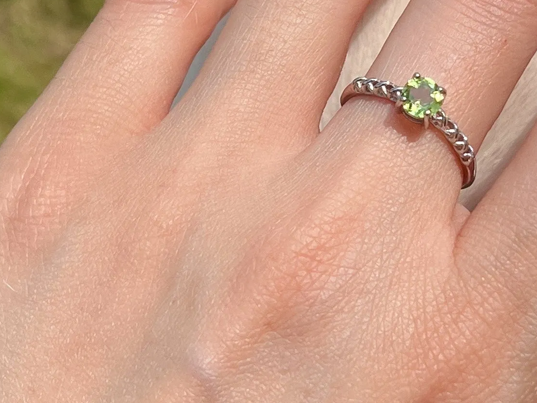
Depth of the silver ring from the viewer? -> 220 mm
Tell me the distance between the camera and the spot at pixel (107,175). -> 228 mm
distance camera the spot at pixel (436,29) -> 228 mm
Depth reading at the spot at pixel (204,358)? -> 211 mm
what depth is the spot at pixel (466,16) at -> 228 mm
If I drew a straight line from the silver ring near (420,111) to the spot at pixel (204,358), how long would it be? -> 42 mm
